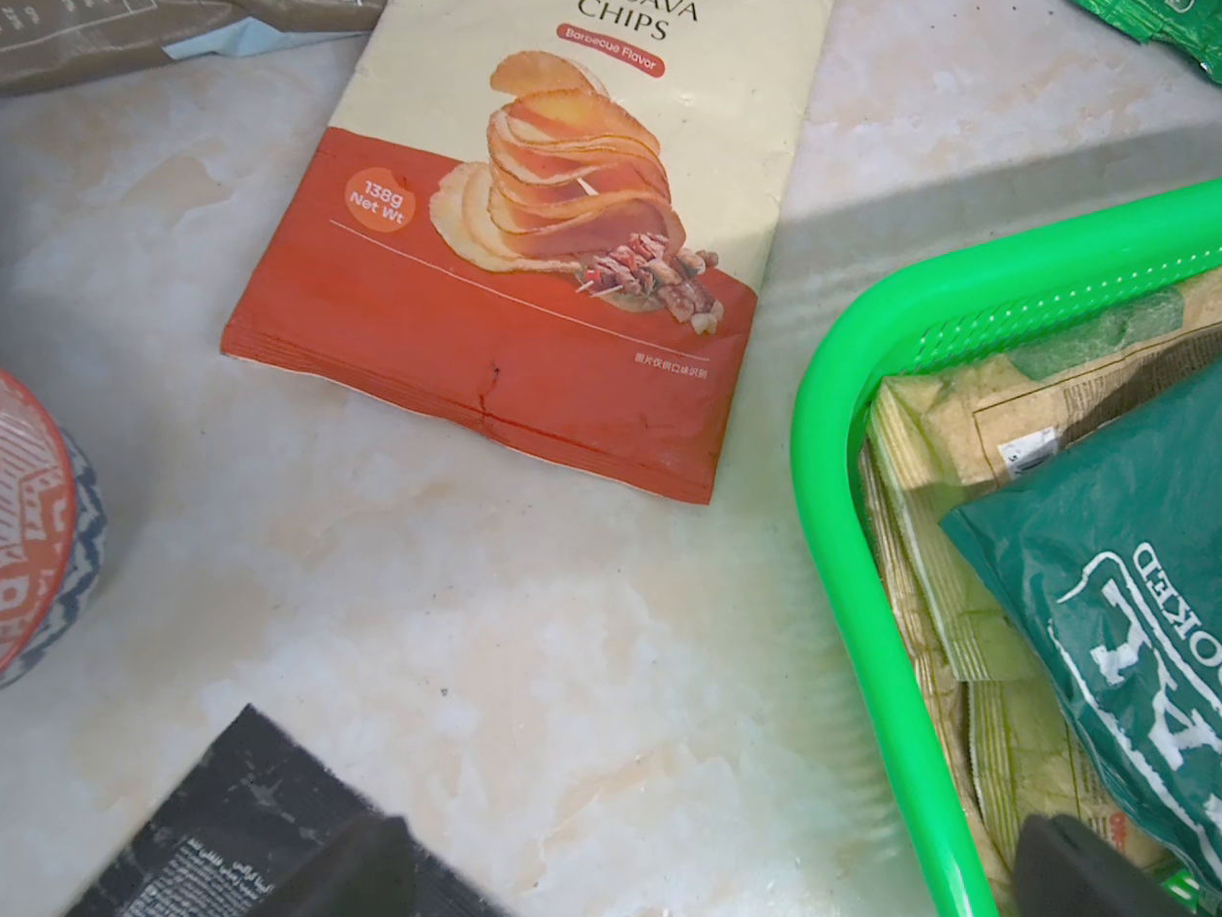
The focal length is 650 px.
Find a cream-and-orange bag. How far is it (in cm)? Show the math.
Location: (513, 263)
Opposite edges: (355, 74), (776, 214)
Size in the image = √((776 - 355)² + (214 - 74)²) = 444 px
Physical size ≈ 18.7 cm
Depth = focal length × physical size / size in the image = 650 × 18.7 / 444 = 27.4 cm
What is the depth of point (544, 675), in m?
0.252
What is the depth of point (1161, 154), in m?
0.355
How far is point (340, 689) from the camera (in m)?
0.240
